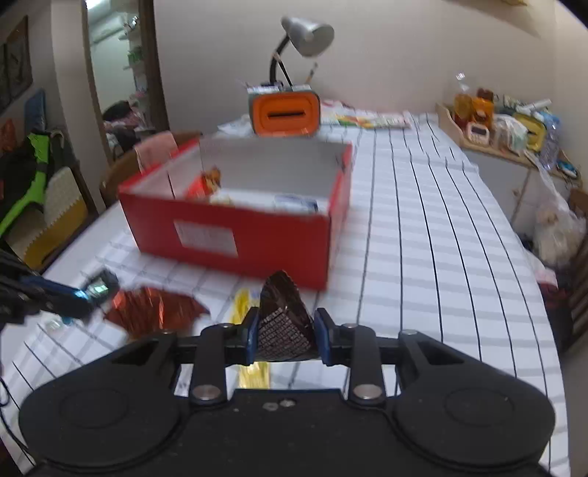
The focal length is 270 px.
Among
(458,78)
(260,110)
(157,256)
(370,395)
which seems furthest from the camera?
(458,78)

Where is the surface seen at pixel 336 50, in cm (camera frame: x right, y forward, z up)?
(18.9, 86.1, 78.9)

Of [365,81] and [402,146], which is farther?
[365,81]

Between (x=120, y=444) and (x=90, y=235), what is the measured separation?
529 mm

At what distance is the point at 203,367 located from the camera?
0.216 ft

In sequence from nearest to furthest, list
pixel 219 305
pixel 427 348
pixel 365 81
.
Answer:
pixel 427 348, pixel 219 305, pixel 365 81

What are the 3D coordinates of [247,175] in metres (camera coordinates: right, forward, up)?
(-0.076, 0.477, 0.134)

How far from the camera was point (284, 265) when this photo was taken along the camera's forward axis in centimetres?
29.2

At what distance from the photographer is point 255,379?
21.9 centimetres

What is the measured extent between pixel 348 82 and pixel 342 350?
1.13 metres

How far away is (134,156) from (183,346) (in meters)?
0.84

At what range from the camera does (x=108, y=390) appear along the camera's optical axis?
0.05 meters

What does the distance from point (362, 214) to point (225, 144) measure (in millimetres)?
266

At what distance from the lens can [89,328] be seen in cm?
26.7

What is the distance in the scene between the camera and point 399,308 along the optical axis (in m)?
0.28

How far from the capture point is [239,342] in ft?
0.30

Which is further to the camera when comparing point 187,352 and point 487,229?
point 487,229

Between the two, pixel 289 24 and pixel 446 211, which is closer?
pixel 446 211

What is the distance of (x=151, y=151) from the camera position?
30.01 inches

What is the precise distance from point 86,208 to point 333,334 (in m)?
2.20

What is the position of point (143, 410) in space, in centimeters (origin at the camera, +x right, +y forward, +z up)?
(-3.1, 4.5, -3.5)

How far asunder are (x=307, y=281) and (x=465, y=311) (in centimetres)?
19.4

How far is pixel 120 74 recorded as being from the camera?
8.092 ft
